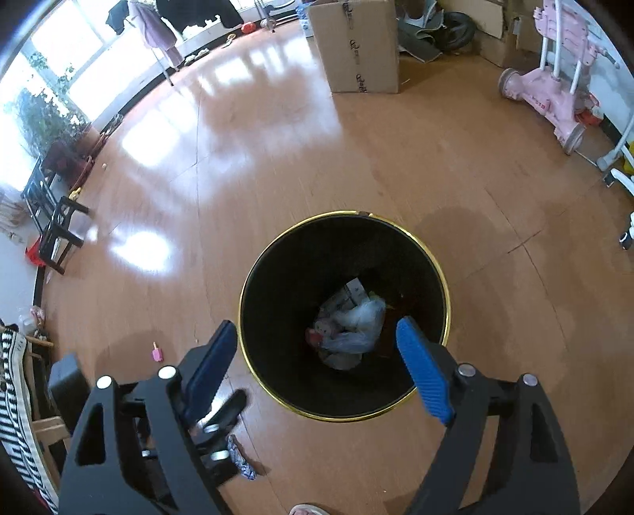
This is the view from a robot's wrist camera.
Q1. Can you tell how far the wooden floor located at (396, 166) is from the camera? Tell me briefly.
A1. 58.0 cm, roughly.

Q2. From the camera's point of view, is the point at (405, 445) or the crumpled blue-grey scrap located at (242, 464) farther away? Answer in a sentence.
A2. It would be the crumpled blue-grey scrap located at (242, 464).

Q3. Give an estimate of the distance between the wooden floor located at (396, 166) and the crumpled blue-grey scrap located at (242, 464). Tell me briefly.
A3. Best guess: 84.2 cm.

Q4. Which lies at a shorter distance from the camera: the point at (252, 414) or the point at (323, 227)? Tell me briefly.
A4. The point at (323, 227), I think.

